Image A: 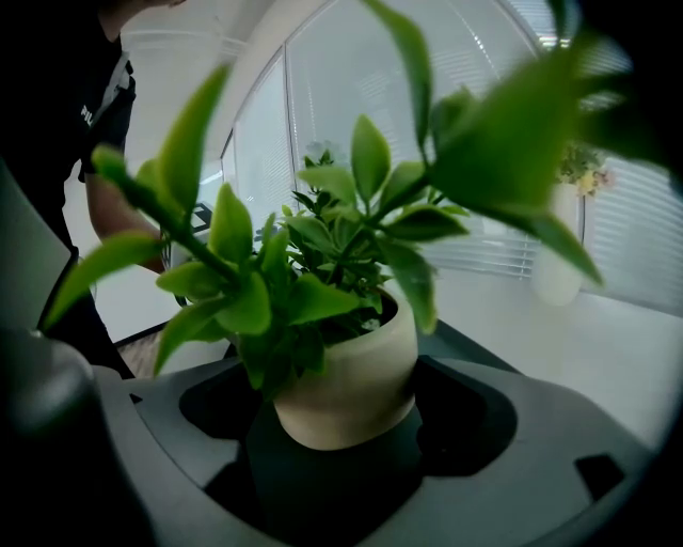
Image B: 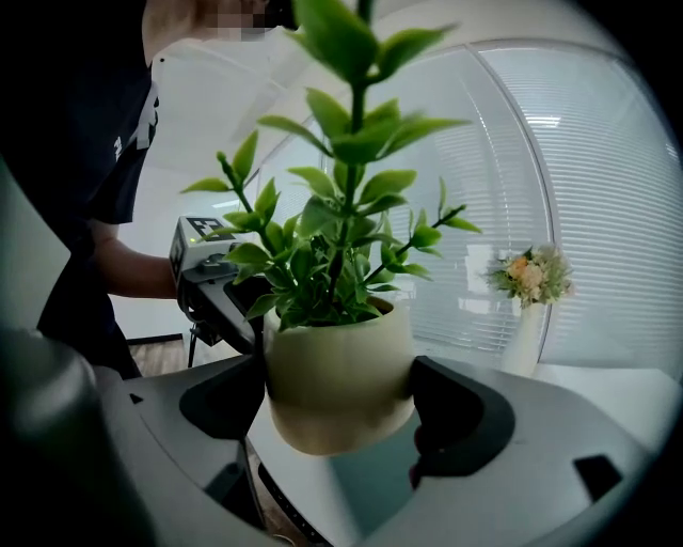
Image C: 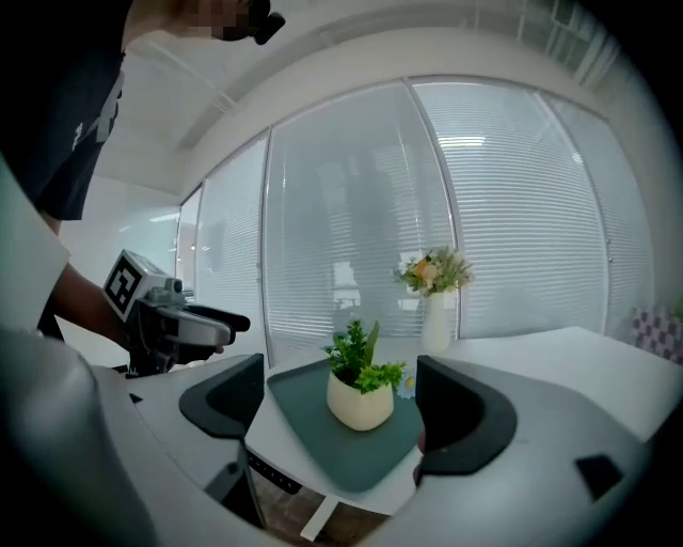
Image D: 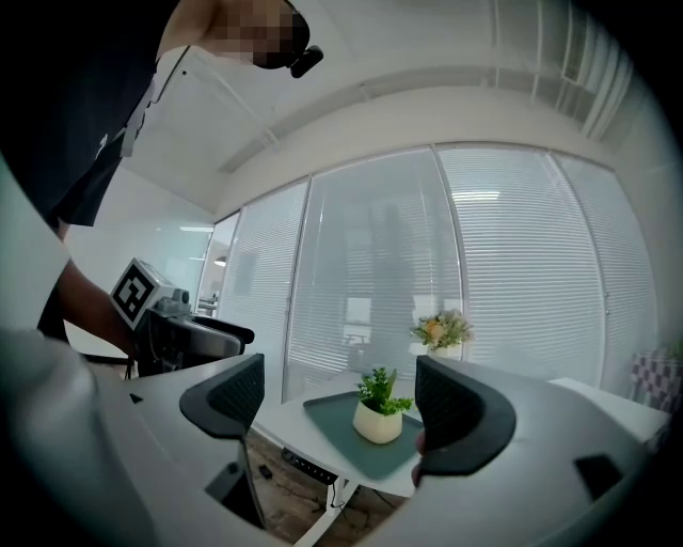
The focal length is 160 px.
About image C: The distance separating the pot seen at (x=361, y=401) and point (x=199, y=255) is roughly 189.9cm.
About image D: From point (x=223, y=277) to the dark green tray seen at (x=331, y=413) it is 184.5cm.
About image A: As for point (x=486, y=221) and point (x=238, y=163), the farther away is point (x=238, y=163).
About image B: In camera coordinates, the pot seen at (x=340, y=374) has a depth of 6.6cm.
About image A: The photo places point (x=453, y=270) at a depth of 43.2cm.
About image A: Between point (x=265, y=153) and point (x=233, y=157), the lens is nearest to point (x=265, y=153).
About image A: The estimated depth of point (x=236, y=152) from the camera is 124.7cm.
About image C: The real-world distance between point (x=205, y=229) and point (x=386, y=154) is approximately 170.5cm.
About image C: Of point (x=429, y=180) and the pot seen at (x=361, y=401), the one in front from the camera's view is the pot seen at (x=361, y=401).
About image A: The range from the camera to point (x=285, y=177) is 81.8cm.
